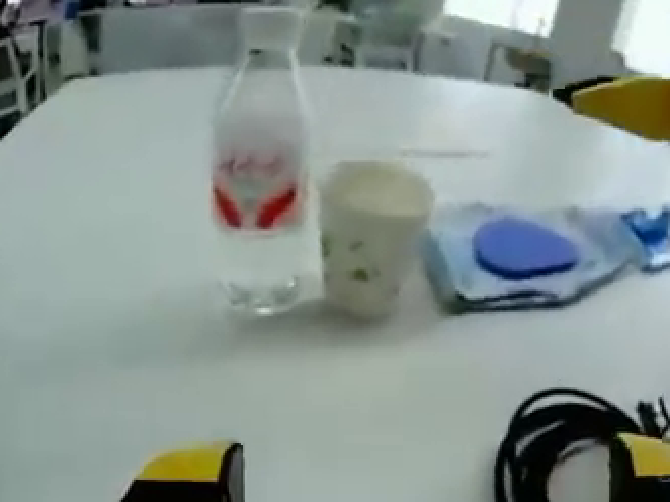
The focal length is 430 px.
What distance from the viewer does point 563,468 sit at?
0.589ft

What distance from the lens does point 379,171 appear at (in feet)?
0.900

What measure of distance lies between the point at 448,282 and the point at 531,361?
0.079m

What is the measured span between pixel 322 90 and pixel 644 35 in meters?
2.451

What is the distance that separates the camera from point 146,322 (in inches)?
9.98

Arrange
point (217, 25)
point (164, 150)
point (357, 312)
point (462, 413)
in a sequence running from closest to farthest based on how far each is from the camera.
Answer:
point (462, 413) → point (357, 312) → point (164, 150) → point (217, 25)

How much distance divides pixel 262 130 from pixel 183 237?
0.164 metres

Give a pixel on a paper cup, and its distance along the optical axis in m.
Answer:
(375, 235), 0.232 m

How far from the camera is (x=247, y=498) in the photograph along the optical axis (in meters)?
0.167

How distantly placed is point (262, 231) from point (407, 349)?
0.111 m

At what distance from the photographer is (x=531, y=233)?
1.194ft

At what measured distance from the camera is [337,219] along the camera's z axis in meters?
0.237

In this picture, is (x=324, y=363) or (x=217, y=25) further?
(x=217, y=25)

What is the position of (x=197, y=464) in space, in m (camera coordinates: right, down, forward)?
(-0.036, 0.052, 0.094)

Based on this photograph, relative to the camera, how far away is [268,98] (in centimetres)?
20.0

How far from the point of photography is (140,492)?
80mm

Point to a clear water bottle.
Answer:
(264,181)

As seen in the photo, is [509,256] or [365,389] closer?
[365,389]

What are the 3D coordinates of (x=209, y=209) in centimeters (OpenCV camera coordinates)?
(-11.4, -3.7, 37.6)

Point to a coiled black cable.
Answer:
[563, 484]
